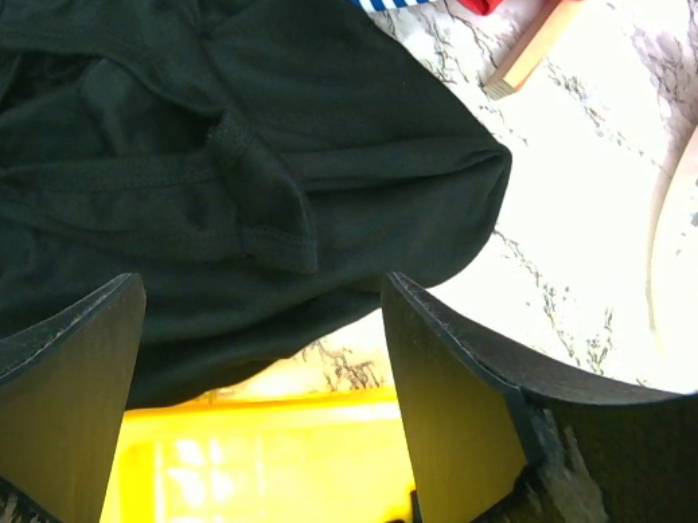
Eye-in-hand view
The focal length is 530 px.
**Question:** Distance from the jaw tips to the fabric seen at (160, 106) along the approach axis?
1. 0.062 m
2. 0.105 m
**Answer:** 2

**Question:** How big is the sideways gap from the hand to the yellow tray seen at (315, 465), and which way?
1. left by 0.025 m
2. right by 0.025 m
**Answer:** 2

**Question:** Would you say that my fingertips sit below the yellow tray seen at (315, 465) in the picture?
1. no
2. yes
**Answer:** 1

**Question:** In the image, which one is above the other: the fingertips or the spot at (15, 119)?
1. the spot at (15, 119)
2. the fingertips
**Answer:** 1

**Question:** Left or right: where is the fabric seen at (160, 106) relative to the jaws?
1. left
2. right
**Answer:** 1

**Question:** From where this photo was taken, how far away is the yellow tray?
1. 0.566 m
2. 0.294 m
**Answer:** 2

